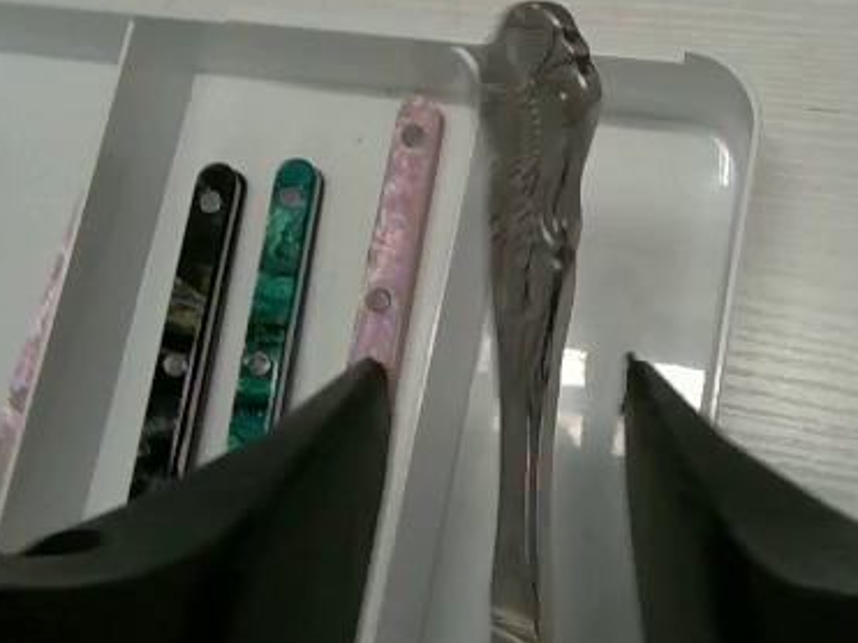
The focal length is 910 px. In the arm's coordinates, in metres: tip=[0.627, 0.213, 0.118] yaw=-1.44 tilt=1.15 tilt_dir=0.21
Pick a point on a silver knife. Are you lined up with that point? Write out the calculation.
Silver knife: at (540, 84)
Where the gripper would land, going straight down: (574, 432)
Error right in the image ≈ 0.014 m (measured in the arm's xy plane; from this camera angle, the point appears left of the landing spot)
Error up in the image ≈ 0.029 m
Image right, in the arm's axes = (cos(yaw), sin(yaw)) = (cos(-1.44), sin(-1.44)) = (0.130, -0.991)
Image up, in the arm's axes = (-sin(yaw), cos(yaw)) = (0.991, 0.130)
Move = error right × image right + error up × image up = 0.014 × (0.130, -0.991) + 0.029 × (0.991, 0.130) = (0.031, -0.010) m
New position = tip + move = (0.627, 0.213) + (0.031, -0.010) = (0.658, 0.203) m
Distance to move = √(0.031² + (-0.010)²) = 0.033 m
Lined up (within 0.02 m)? 0.033 ≥ 0.02, so no
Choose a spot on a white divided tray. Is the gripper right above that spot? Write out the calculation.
White divided tray: at (114, 119)
Where the gripper would land, going straight down: (574, 432)
Error right in the image ≈ -0.120 m
Error up in the image ≈ 0.081 m
Image right, in the arm's axes = (cos(yaw), sin(yaw)) = (cos(-1.44), sin(-1.44)) = (0.130, -0.991)
Image up, in the arm's axes = (-sin(yaw), cos(yaw)) = (0.991, 0.130)
Move = error right × image right + error up × image up = -0.120 × (0.130, -0.991) + 0.081 × (0.991, 0.130) = (0.065, 0.129) m
New position = tip + move = (0.627, 0.213) + (0.065, 0.129) = (0.692, 0.342) m
Distance to move = √(0.065² + 0.129²) = 0.144 m
Lined up (within 0.02 m)? 0.144 ≥ 0.02, so no
